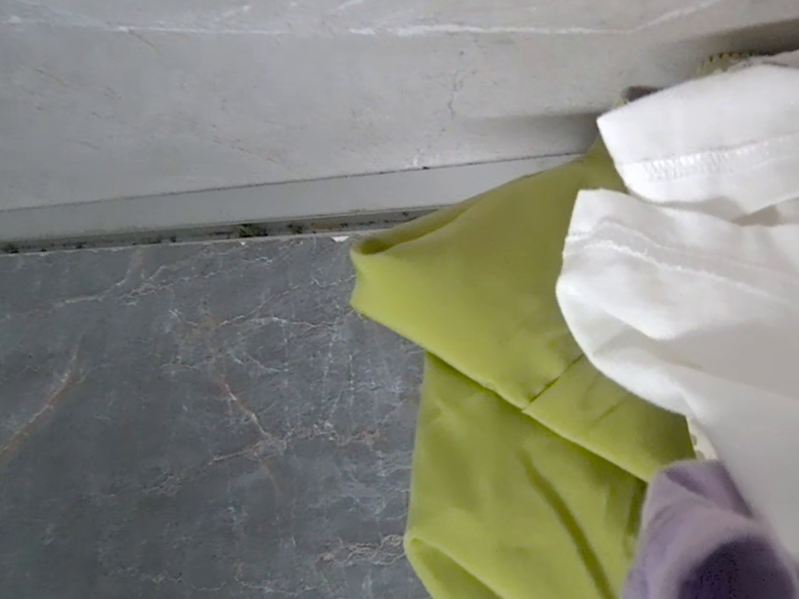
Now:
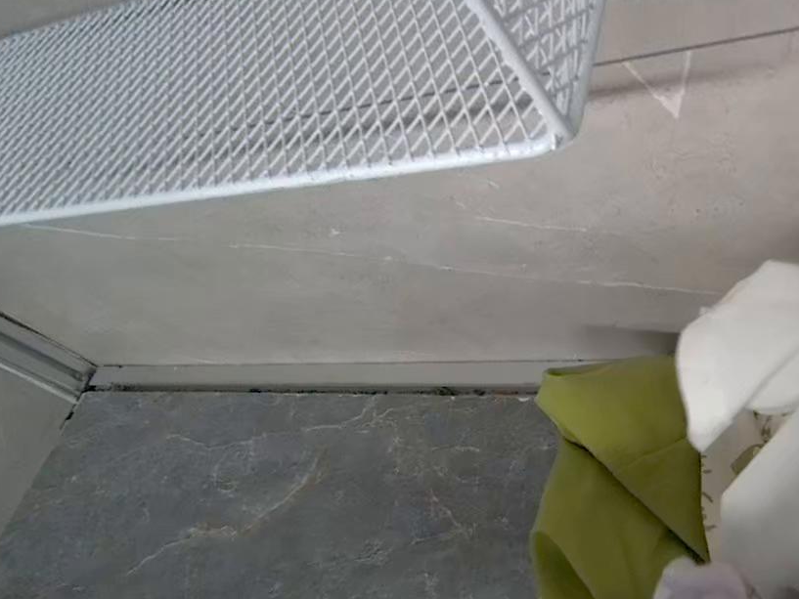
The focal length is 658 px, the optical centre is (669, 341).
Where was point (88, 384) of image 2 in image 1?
out of view
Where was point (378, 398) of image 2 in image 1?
[146, 251]
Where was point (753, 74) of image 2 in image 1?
out of view
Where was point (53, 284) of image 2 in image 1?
out of view
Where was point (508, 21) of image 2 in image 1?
out of view
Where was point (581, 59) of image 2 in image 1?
out of view
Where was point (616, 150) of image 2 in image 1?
out of view
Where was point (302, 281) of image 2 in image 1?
out of view
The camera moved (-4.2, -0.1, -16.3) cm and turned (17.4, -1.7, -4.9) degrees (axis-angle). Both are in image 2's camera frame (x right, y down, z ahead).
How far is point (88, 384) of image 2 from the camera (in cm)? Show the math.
Same point in image 1: out of view, so can't triangulate
Depth ≈ 69.4 cm
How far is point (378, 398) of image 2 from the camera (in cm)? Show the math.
Same point in image 1: (146, 251)
Lens distortion: small
Without the rotation = (146, 251) rotated by (-17.4, 1.7, 4.9) degrees = (180, 409)
Parallax in x = 180 − 378 = -198 px
Pixels from centre = 180 − 669 = -489 px
Depth = (focal length × move right − pixels from centre × move ahead) ÷ parallax = (658 × (-4.2) − (-489) × (-16.3)) ÷ (-198) = (-2763.6 − 7970.7) ÷ (-198) = -10734.3 ÷ (-198) = 54.2 cm
